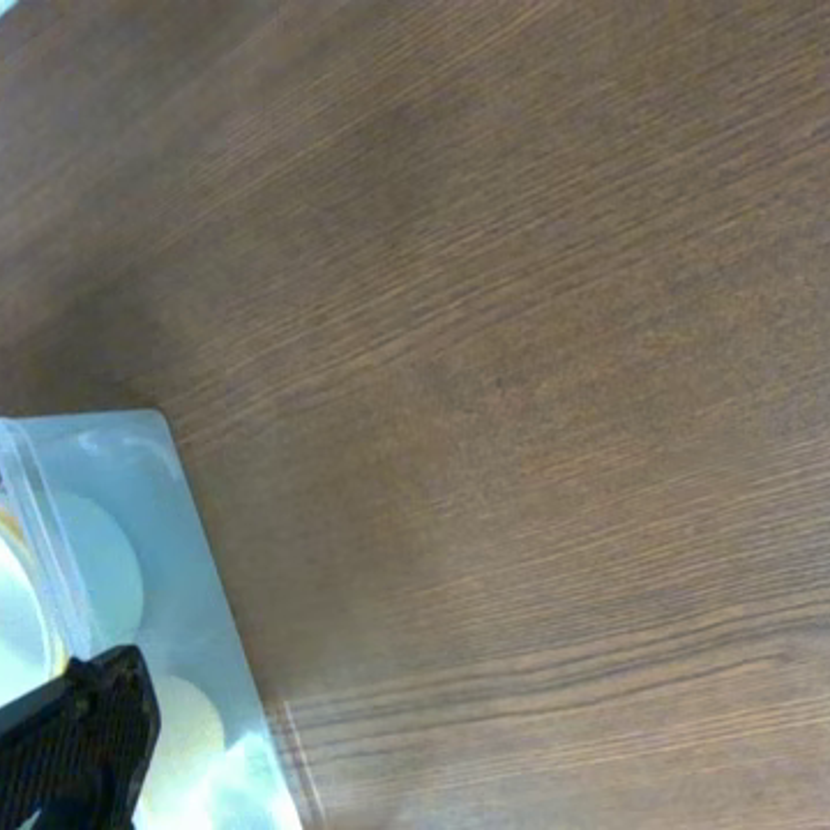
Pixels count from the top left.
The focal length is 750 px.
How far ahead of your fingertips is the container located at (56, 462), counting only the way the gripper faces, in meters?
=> roughly 0.205 meters
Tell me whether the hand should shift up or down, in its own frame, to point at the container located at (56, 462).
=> down
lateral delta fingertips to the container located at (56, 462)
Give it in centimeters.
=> 19.6 centimeters left
